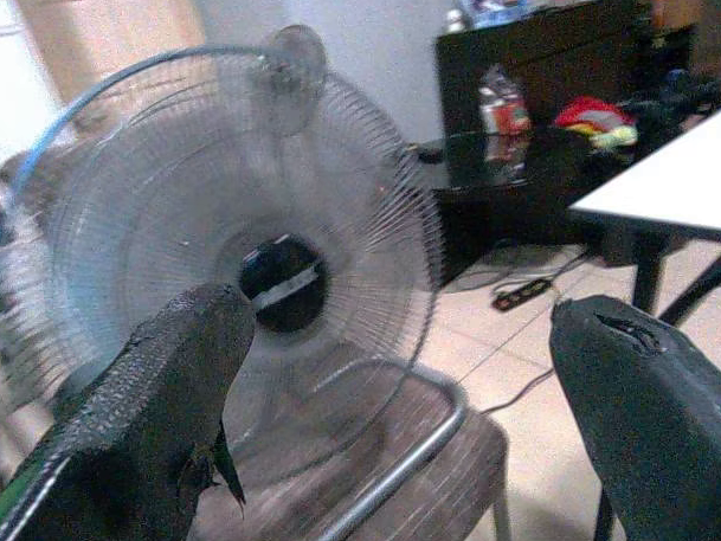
Along the viewing direction, how far away is the fan at (239, 249)? Round it.
Maybe 41 cm.

How far is the spot at pixel (638, 296) from the spot at pixel (549, 496)? Round it.
approx 46 cm

